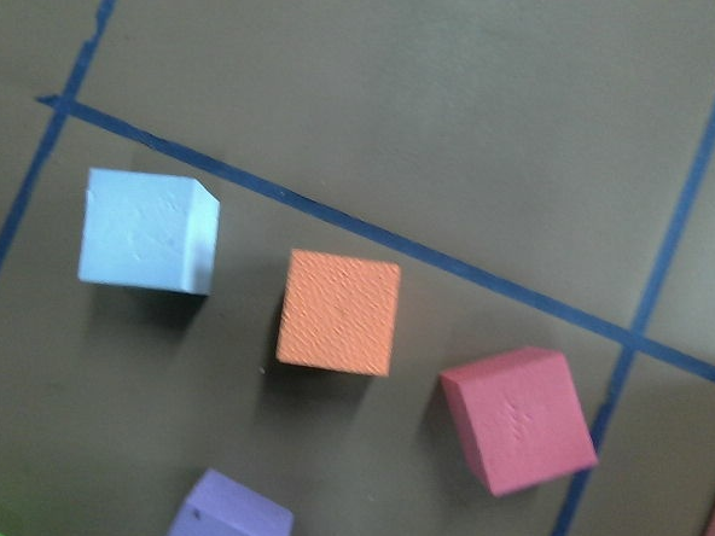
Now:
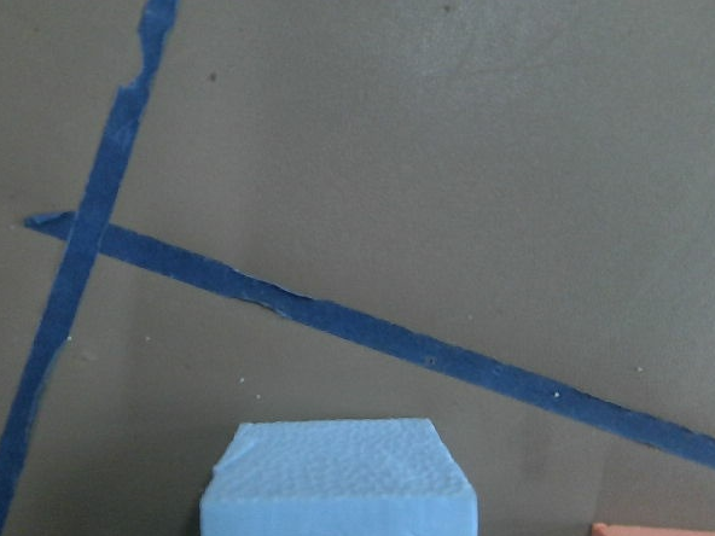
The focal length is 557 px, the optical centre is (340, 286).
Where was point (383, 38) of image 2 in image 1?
out of view
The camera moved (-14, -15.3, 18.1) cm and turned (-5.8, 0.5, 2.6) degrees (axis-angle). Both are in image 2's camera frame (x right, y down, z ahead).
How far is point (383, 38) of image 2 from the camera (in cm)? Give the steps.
Match in image 1: out of view, so can't triangulate
Depth by eye ~ 17.2 cm
